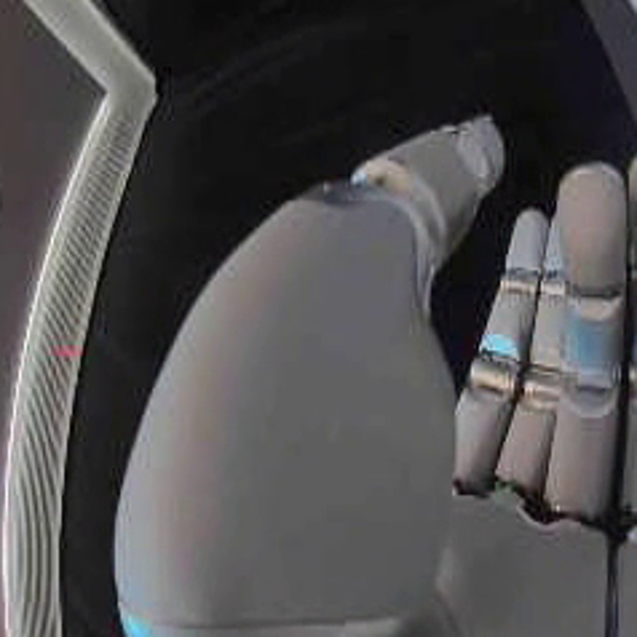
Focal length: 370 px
**Camera distance of pixel x=127, y=38?**
4.9ft.

**What's the front-to-back distance from pixel x=632, y=30 to pixel x=116, y=164, relative to the camera?**
3.8ft.

**Pixel x=127, y=60 to pixel x=127, y=38, how far?**
0.4ft.

**How much distance separates the camera from pixel x=119, y=92?**
4.7ft.

**Could you work out the distance between pixel x=116, y=164 and pixel x=119, y=92?**
1.0ft.

